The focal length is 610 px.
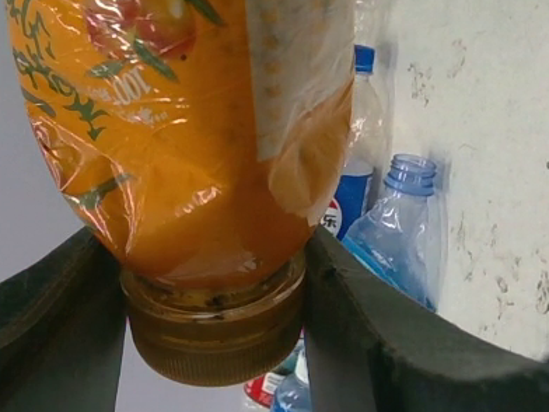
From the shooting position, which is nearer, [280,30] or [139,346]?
[280,30]

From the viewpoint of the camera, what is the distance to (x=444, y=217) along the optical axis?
0.403 m

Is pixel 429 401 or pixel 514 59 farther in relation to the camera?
pixel 514 59

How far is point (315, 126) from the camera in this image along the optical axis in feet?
0.323

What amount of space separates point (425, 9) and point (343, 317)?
36.8 centimetres

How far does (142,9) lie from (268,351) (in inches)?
2.83

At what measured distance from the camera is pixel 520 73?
0.328 m

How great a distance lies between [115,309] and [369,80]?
381 mm

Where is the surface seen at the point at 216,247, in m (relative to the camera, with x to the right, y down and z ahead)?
(-0.010, 0.007, 0.099)

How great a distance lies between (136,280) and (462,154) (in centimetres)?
30.6

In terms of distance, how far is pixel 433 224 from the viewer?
407 mm

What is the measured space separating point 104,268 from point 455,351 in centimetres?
6.8

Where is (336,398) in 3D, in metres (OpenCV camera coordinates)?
(0.009, 0.029, 0.095)

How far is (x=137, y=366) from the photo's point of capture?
0.753m

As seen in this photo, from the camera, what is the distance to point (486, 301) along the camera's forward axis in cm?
36.5

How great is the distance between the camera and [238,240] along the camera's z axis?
100mm

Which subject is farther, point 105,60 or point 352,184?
point 352,184

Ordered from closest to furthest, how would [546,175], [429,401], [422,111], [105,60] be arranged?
[429,401], [105,60], [546,175], [422,111]

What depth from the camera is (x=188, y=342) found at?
0.116 m

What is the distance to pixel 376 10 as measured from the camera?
470mm

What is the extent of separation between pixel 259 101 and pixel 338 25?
0.062ft

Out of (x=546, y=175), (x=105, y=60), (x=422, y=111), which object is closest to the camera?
(x=105, y=60)

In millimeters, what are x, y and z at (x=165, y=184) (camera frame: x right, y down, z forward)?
(-17, -3, 93)
